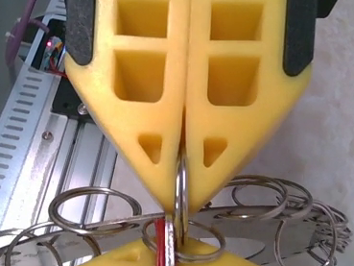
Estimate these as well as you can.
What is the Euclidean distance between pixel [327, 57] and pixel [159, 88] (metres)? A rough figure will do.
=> Around 0.52 metres
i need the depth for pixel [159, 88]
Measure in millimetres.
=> Around 86 millimetres
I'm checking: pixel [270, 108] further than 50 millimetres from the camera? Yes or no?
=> Yes
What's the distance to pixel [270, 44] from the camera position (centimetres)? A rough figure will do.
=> Around 8 centimetres
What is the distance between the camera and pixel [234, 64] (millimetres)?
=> Around 78 millimetres
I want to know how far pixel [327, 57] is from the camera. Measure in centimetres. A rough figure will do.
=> Around 55 centimetres
